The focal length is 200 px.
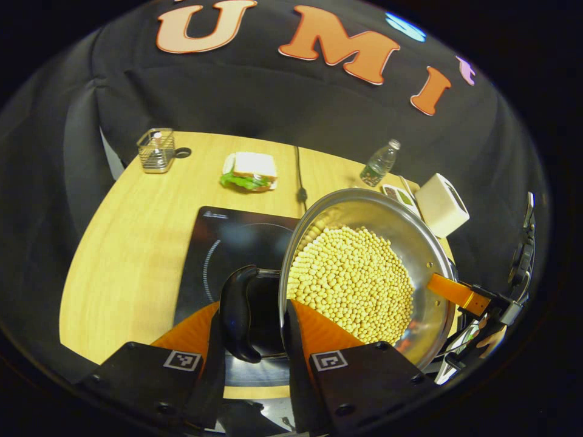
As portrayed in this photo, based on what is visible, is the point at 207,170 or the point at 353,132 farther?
the point at 353,132

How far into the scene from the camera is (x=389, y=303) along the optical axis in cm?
20.0

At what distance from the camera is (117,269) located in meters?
0.225

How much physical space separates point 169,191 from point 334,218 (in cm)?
35.9

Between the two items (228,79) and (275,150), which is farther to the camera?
(275,150)

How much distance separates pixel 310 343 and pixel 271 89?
627 millimetres

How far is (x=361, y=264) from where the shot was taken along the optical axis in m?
0.216

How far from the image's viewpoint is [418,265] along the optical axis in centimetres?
23.9

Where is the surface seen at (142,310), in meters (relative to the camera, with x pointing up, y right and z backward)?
(-0.168, -0.225, -0.204)

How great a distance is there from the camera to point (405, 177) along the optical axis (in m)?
0.776

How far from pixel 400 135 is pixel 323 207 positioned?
629 mm

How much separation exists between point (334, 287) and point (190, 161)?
48.2 centimetres

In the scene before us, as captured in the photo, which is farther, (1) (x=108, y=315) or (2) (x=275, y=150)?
(2) (x=275, y=150)

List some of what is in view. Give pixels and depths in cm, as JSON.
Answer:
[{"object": "soybean-filled pot", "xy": [416, 242], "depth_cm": 24.0}, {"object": "cooktop", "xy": [231, 242], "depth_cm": 29.3}]

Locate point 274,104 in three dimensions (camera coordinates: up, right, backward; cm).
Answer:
(39.7, -3.4, -50.2)

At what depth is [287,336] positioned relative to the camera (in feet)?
0.298

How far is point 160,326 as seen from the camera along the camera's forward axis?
200mm

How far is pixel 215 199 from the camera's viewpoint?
39.1 cm
